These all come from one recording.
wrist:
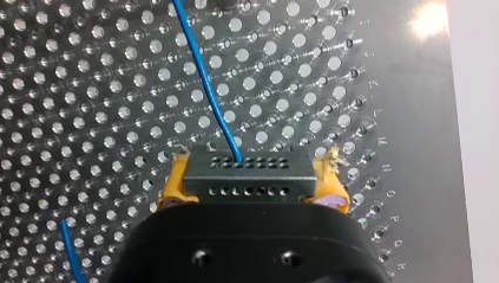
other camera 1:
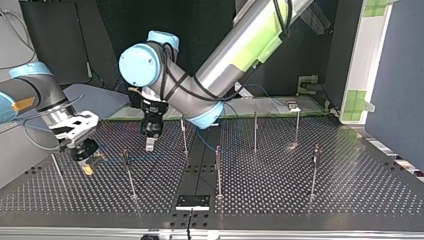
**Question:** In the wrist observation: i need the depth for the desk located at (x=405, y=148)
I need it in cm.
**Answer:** 25.0 cm

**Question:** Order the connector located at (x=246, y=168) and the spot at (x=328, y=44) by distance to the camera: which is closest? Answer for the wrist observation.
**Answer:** the connector located at (x=246, y=168)

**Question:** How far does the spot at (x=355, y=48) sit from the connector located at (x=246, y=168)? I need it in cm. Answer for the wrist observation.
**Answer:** 15.5 cm

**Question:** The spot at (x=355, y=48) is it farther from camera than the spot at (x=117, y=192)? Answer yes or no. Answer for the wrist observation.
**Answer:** no

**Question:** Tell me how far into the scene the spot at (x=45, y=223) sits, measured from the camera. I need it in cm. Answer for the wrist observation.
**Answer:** 31.2 cm

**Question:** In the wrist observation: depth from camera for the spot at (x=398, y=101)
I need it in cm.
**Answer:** 24.2 cm

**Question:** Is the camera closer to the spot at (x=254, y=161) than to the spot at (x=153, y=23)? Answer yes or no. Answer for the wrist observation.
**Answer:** yes

